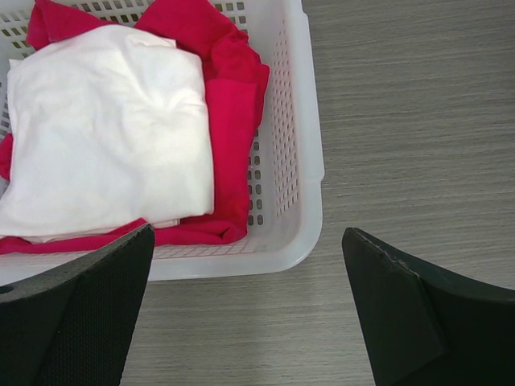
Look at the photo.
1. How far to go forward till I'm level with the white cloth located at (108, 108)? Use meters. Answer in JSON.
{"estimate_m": 0.164}
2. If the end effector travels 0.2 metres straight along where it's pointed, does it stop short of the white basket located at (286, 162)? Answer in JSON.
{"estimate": false}
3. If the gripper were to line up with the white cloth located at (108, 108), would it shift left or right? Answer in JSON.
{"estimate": "left"}
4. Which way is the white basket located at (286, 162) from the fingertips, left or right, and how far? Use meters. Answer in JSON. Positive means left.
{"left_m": -0.028}
